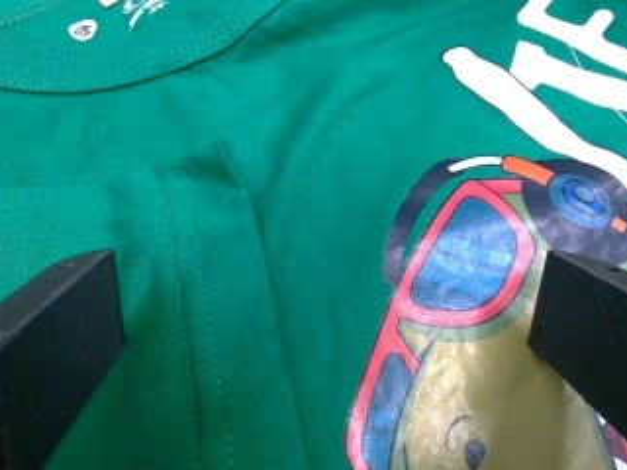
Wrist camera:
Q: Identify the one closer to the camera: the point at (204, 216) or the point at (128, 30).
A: The point at (204, 216)
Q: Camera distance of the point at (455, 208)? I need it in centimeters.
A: 11.2 cm
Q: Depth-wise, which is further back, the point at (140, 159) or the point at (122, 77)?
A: The point at (122, 77)
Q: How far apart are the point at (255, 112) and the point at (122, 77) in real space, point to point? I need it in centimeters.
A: 4.3 cm
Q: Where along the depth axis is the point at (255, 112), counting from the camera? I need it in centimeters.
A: 12.6 cm
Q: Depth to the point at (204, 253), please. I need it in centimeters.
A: 9.1 cm
